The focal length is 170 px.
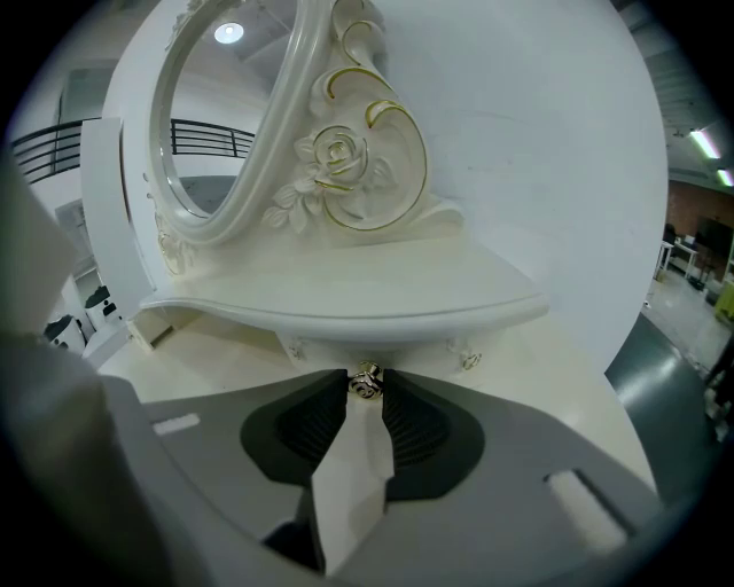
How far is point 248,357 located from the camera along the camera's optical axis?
0.187 m

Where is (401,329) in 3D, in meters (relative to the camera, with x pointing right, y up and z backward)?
(0.014, -0.016, -0.070)

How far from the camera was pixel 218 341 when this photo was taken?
0.732ft

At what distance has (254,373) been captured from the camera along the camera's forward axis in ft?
0.535

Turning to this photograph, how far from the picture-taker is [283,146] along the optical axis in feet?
0.490

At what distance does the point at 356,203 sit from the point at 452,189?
102mm

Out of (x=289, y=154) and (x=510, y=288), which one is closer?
(x=510, y=288)

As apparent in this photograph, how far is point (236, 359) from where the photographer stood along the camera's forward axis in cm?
18.5

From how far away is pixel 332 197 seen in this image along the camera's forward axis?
169 mm

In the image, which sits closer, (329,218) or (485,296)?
(485,296)

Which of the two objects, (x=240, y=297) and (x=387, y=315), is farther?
(x=240, y=297)

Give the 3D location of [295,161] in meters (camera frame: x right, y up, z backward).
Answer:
(-0.083, 0.147, -0.161)

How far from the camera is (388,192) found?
0.155 meters

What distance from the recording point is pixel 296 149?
0.502 feet

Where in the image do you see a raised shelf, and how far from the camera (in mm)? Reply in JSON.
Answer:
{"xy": [344, 300], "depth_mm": 89}

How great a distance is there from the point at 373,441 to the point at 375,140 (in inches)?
9.76

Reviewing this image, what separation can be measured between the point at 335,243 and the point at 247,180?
0.144 m

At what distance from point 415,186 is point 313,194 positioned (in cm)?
11.0
